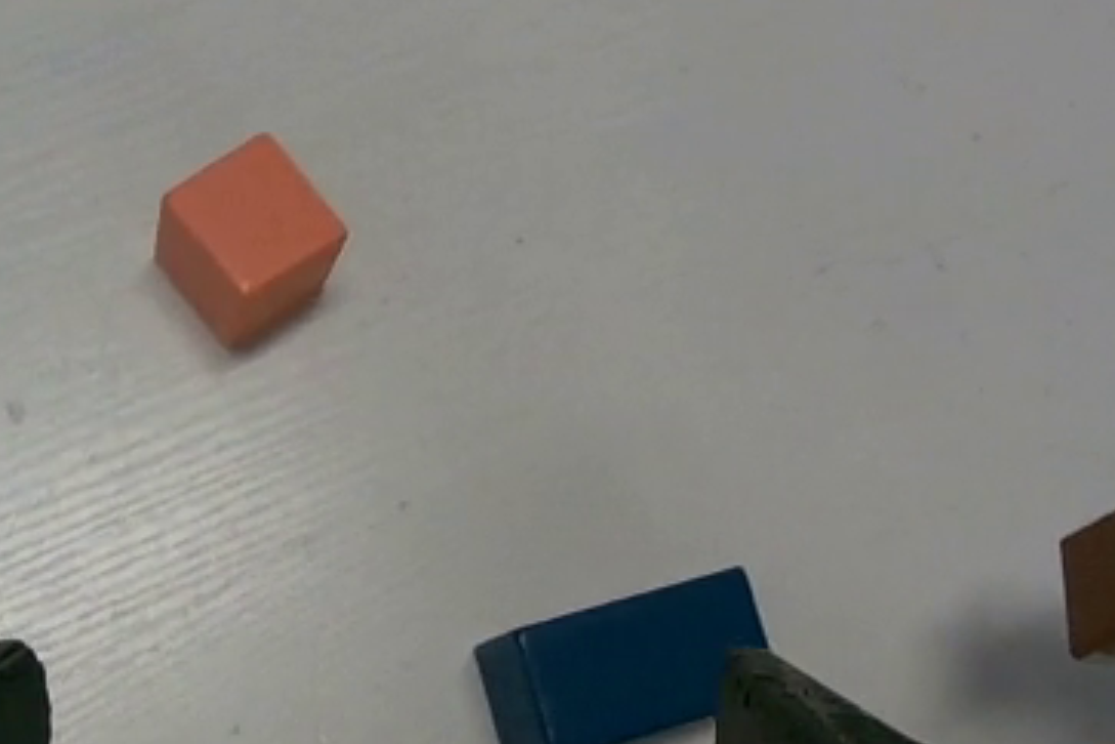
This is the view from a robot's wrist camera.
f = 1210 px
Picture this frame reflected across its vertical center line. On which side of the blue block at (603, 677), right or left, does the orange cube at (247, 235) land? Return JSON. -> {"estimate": "right"}
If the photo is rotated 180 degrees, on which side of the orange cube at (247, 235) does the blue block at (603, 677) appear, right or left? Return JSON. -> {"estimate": "left"}
